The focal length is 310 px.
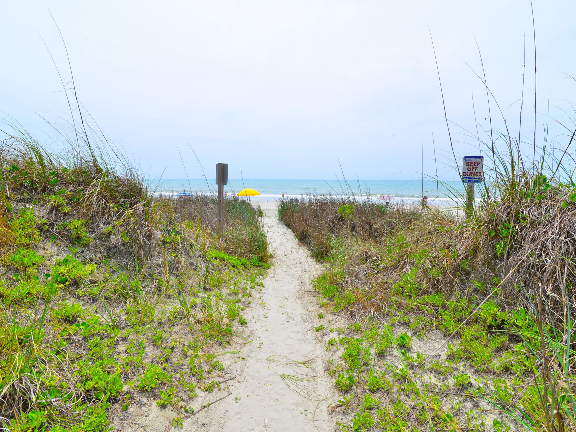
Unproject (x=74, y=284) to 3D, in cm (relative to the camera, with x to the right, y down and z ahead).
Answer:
(-251, 80, 356)

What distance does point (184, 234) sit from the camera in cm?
514

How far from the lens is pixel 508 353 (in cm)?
284

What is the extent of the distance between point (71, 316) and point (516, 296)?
4505 mm

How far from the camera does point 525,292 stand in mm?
2666

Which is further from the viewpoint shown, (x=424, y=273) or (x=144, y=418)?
(x=424, y=273)

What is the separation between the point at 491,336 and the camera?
3.11 meters

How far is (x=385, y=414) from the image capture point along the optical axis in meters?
2.39

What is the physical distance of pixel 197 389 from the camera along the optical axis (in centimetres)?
280

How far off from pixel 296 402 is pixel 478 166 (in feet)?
13.0

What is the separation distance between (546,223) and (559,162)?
858 millimetres

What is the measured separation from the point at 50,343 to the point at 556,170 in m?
5.36

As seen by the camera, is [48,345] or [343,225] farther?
[343,225]

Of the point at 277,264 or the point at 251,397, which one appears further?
the point at 277,264

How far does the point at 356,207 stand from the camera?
9.75 m

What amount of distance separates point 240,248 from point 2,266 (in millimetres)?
3933

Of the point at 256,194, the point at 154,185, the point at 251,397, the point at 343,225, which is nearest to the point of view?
the point at 251,397

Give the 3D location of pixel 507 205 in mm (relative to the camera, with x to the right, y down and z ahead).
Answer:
(2465, -115, 3594)

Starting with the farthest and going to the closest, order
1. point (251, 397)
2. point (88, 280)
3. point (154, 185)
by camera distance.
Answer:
point (154, 185) → point (88, 280) → point (251, 397)

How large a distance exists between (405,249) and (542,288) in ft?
6.44

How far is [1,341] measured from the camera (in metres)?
2.32

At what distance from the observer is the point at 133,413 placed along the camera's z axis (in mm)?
2408

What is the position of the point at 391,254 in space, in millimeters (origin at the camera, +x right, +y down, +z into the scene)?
(1643, 612, 5030)
